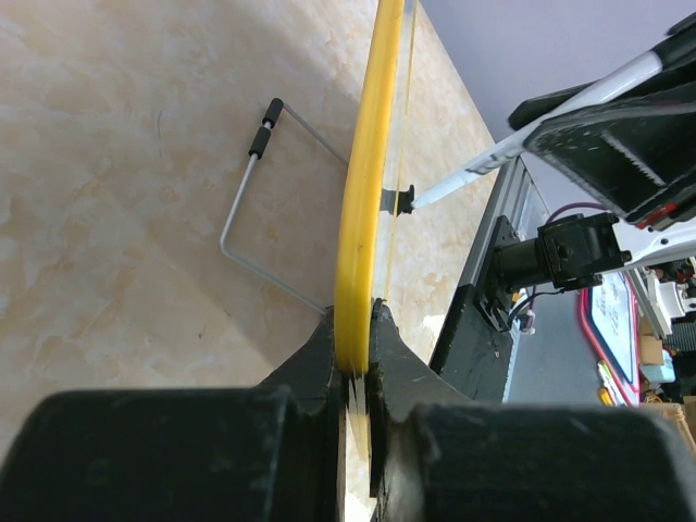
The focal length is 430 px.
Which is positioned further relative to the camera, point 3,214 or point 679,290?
point 679,290

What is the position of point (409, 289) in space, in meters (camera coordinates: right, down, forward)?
(0.056, 0.028, 0.429)

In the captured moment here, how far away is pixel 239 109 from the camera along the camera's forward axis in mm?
316

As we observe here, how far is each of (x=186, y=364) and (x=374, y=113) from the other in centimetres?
20.4

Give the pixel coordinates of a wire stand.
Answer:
(238,198)

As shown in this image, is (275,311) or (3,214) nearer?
(3,214)

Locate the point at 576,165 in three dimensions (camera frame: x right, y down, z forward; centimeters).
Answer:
(11.1, -4.8, 21.0)

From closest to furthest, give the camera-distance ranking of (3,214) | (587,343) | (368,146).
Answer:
(368,146), (3,214), (587,343)

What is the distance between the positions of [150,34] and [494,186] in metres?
0.540

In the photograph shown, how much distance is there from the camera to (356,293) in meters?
0.086

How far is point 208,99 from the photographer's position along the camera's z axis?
29.6 cm

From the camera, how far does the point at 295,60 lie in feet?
1.245

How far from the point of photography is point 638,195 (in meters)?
0.216

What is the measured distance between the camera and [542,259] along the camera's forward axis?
0.512 meters

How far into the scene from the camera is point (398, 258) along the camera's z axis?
0.429 m

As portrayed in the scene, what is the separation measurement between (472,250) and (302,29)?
0.330 metres

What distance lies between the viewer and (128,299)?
225 mm

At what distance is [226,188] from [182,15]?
0.424ft
